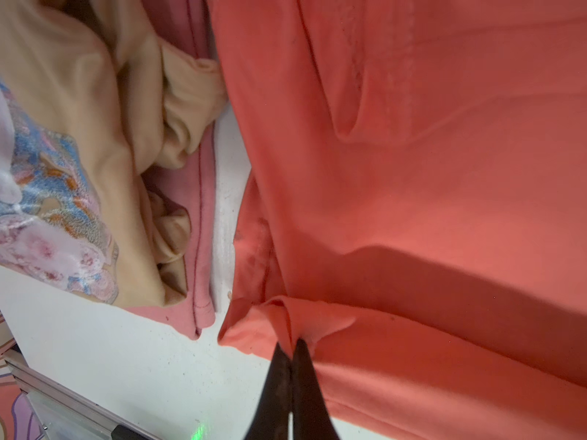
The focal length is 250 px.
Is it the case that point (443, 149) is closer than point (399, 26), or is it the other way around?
point (399, 26)

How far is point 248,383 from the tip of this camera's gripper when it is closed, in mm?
129

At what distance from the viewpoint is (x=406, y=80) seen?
2.75 inches

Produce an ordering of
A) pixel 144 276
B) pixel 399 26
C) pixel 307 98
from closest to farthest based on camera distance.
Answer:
pixel 399 26, pixel 307 98, pixel 144 276

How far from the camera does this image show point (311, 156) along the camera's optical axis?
9.7 cm

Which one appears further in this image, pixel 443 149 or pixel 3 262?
pixel 3 262

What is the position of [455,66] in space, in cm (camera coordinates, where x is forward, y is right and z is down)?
(6.4, 4.2, -3.7)

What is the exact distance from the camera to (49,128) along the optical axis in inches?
3.86

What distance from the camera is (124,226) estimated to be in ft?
0.342

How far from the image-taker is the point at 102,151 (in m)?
0.088

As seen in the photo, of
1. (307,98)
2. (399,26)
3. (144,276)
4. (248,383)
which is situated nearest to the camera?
(399,26)

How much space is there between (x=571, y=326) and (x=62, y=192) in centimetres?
22.9

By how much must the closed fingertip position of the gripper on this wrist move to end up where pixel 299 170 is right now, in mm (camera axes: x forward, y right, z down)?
(5, 5, -69)

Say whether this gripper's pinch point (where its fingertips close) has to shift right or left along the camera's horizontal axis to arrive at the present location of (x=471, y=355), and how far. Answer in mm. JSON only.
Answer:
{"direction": "right", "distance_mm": 79}

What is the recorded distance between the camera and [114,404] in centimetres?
29.4

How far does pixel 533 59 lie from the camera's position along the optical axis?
61mm

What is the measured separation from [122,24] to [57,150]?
6.6 cm

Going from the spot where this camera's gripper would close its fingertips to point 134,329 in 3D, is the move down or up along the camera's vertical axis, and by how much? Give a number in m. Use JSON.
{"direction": "down", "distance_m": 0.042}

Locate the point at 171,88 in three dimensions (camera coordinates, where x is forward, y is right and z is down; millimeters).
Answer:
(92, -47, -47)

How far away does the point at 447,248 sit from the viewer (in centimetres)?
10.4

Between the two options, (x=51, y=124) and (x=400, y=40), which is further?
(x=51, y=124)

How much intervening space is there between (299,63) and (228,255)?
10.8 centimetres

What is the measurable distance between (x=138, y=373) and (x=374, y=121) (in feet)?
0.993

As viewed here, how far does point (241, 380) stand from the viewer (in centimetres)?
19.8

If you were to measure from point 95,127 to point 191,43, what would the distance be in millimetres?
48

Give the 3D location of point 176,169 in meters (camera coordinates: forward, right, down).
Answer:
(0.122, -0.059, -0.024)
